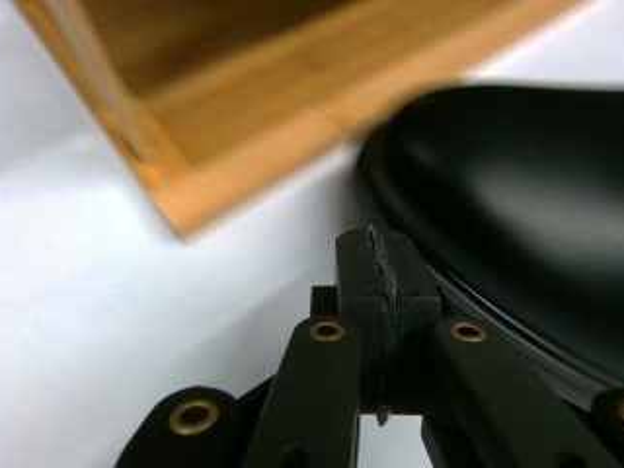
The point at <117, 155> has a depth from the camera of 188 mm.
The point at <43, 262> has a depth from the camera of 166 mm.
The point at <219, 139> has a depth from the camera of 186 mm.
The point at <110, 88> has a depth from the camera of 152 mm.
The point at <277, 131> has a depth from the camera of 186 mm.
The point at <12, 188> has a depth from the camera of 183 mm.
